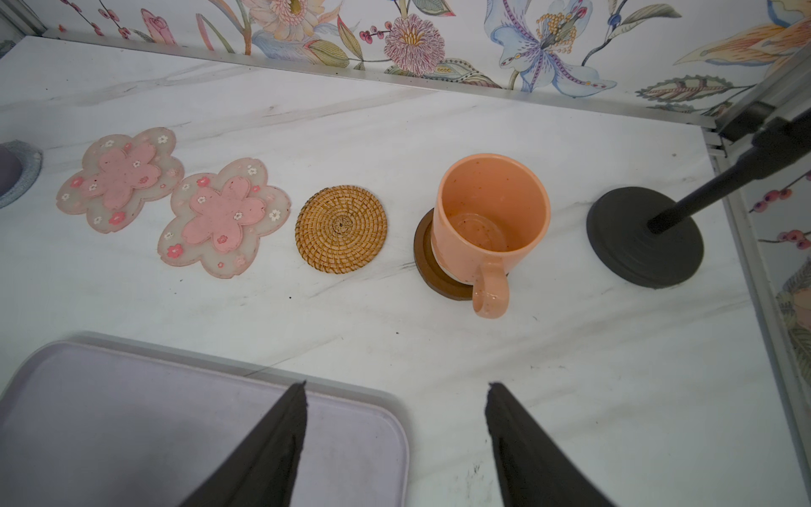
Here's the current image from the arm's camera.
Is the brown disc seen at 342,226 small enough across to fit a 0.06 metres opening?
nope
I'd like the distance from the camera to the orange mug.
roughly 0.30 metres
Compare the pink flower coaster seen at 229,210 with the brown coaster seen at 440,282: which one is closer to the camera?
the brown coaster
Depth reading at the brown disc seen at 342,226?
roughly 0.33 metres
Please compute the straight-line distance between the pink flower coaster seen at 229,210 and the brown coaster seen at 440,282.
roughly 0.27 metres
